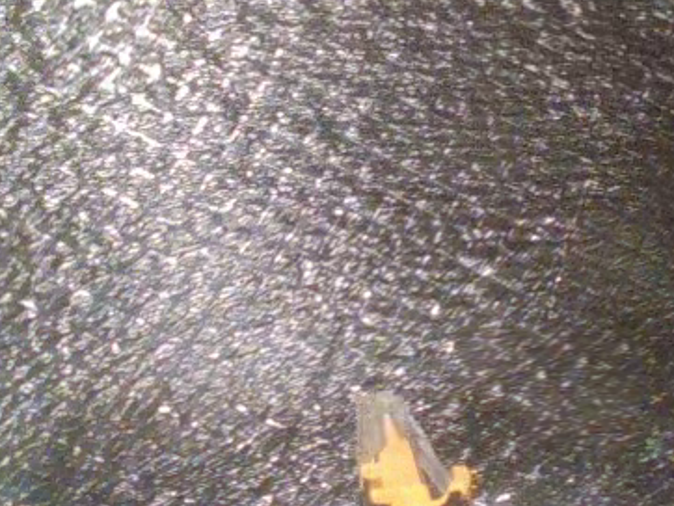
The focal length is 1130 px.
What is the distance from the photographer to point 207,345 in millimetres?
304

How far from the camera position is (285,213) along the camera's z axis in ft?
1.035

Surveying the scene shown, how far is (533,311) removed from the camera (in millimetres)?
313

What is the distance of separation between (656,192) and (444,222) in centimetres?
6.4

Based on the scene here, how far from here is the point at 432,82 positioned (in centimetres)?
32.9

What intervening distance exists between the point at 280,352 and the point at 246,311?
1.4 centimetres

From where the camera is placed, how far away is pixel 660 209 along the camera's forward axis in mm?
324

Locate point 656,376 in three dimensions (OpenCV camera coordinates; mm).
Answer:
(89, 34, 310)

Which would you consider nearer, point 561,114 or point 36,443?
point 36,443

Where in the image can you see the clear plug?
(390,436)

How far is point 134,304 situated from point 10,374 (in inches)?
1.41

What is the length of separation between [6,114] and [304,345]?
0.333 ft

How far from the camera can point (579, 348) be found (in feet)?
1.020

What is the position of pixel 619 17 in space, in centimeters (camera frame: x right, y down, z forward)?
(8.4, -7.0, 33.8)

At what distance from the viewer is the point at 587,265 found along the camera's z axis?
0.318m

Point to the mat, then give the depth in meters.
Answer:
[276, 188], 0.317 meters

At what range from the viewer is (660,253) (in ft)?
1.051
